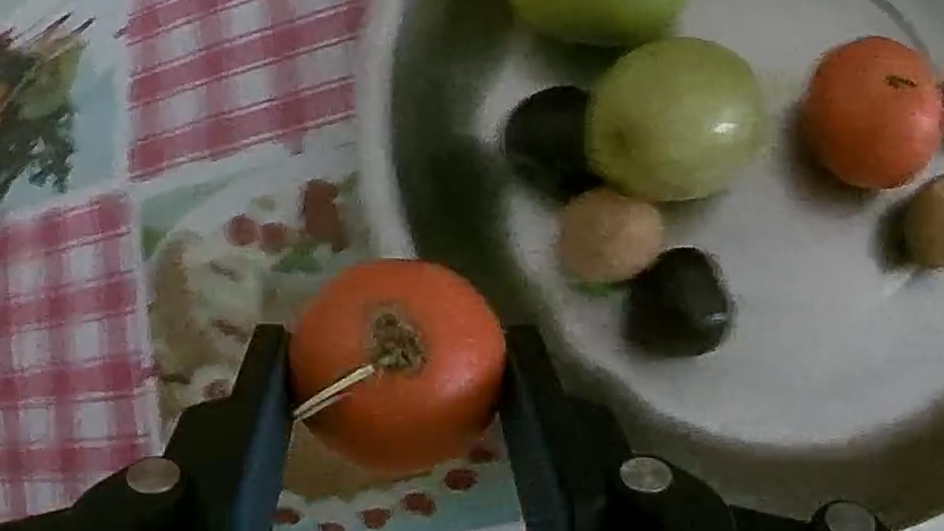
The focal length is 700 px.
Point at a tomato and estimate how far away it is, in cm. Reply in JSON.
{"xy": [414, 321], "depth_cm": 10.4}
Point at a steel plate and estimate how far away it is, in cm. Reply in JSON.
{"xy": [907, 392], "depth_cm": 14.0}
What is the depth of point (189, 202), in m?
0.21
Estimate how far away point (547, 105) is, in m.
0.17
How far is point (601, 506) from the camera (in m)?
0.07
